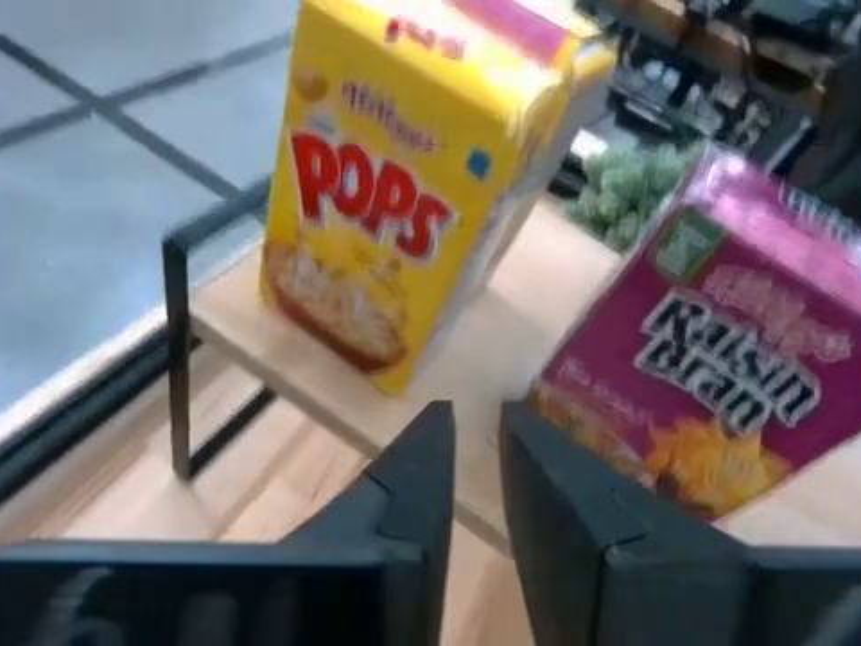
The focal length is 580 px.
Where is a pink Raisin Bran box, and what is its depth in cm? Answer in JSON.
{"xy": [750, 359], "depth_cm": 15.3}
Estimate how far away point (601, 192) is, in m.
0.478
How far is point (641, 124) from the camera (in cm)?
243.1
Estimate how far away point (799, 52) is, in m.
0.307
